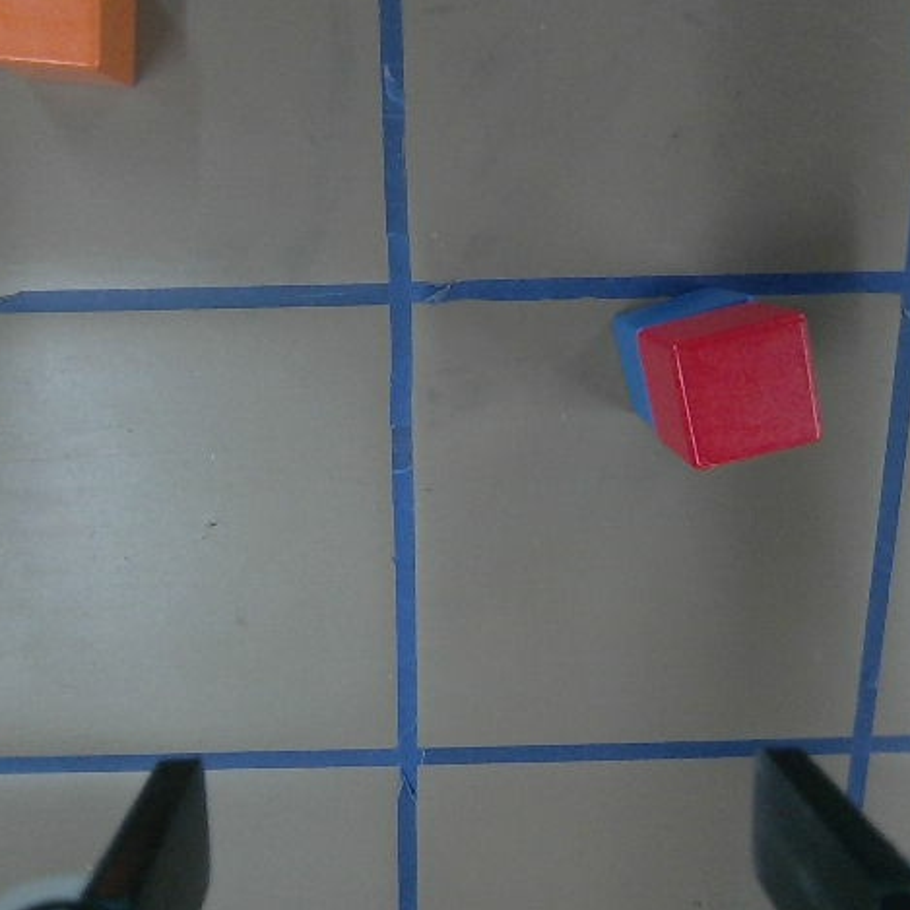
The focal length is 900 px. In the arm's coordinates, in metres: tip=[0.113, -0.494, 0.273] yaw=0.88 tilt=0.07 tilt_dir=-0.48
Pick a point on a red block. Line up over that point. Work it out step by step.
Red block: at (728, 371)
Going straight down, the gripper lands at: (428, 472)
Offset right in the image ≈ 0.108 m
Offset up in the image ≈ 0.055 m
Image right, in the arm's axes = (cos(yaw), sin(yaw)) = (cos(0.88), sin(0.88)) = (0.637, 0.771)
Image up, in the arm's axes = (-sin(yaw), cos(yaw)) = (-0.771, 0.637)
Move = offset right × image right + offset up × image up = 0.108 × (0.637, 0.771) + 0.055 × (-0.771, 0.637) = (0.026, 0.118) m
Goal = tip + move = (0.113, -0.494) + (0.026, 0.118) = (0.139, -0.376) m
Length of the move = √(0.026² + 0.118²) = 0.121 m
Already lined up (within 0.02 m)? 0.121 ≥ 0.02, so no
